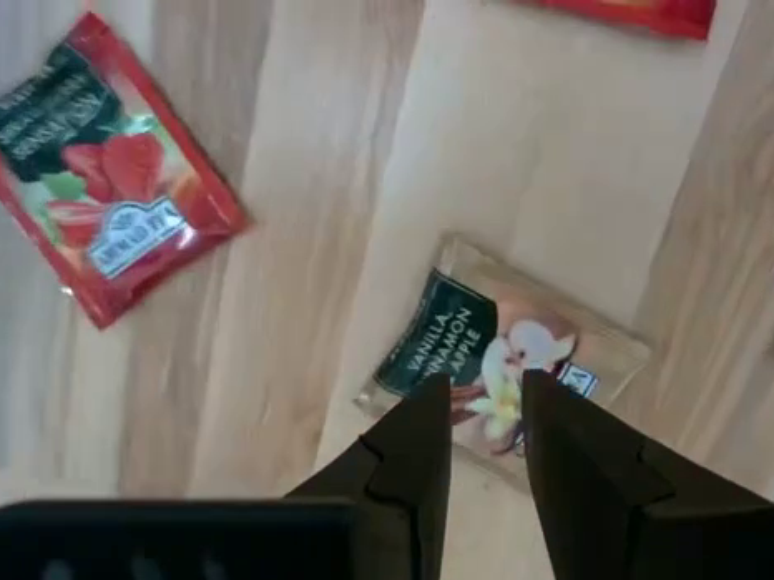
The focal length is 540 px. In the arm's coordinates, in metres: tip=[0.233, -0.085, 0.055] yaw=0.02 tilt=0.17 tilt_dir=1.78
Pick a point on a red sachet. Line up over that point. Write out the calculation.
Red sachet: pixel (88, 167)
Where the gripper would land: (479, 326)
Offset right in the picture ≈ -0.122 m
Offset up in the picture ≈ 0.050 m
Picture right, in the arm's axes = (cos(yaw), sin(yaw)) = (cos(0.02), sin(0.02)) = (1.000, 0.020)
Picture up, in the arm's axes = (-sin(yaw), cos(yaw)) = (-0.020, 1.000)
Move = offset right · picture right + offset up · picture up = -0.122 · (1.000, 0.020) + 0.050 · (-0.020, 1.000) = (-0.123, 0.048) m
New position = tip + move = (0.233, -0.085) + (-0.123, 0.048) = (0.110, -0.037) m
Length of the move = √((-0.123)² + 0.048²) = 0.132 m
Lined up before the move (within 0.02 m)? 0.132 ≥ 0.02, so no
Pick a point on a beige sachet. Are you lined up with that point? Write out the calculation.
Beige sachet: pixel (462, 333)
Where the gripper would land: (479, 326)
Offset right in the picture ≈ -0.005 m
Offset up in the picture ≈ -0.003 m
Picture right, in the arm's axes = (cos(yaw), sin(yaw)) = (cos(0.02), sin(0.02)) = (1.000, 0.020)
Picture up, in the arm's axes = (-sin(yaw), cos(yaw)) = (-0.020, 1.000)
Move = offset right · picture right + offset up · picture up = -0.005 · (1.000, 0.020) + (-0.003) · (-0.020, 1.000) = (-0.005, -0.003) m
New position = tip + move = (0.233, -0.085) + (-0.005, -0.003) = (0.228, -0.088) m
Length of the move = √((-0.005)² + (-0.003)²) = 0.006 m
Lined up (within 0.02 m)? 0.006 < 0.02, so yes
